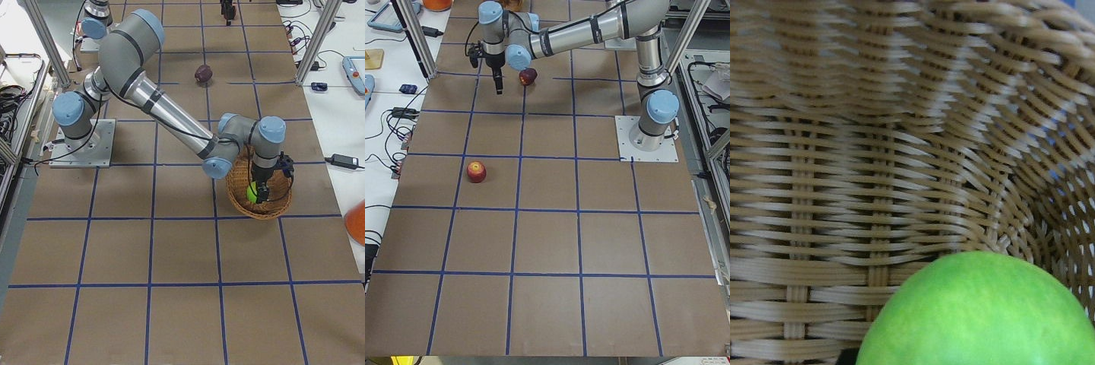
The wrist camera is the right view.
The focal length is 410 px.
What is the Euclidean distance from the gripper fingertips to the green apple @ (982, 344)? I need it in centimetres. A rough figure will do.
5cm.

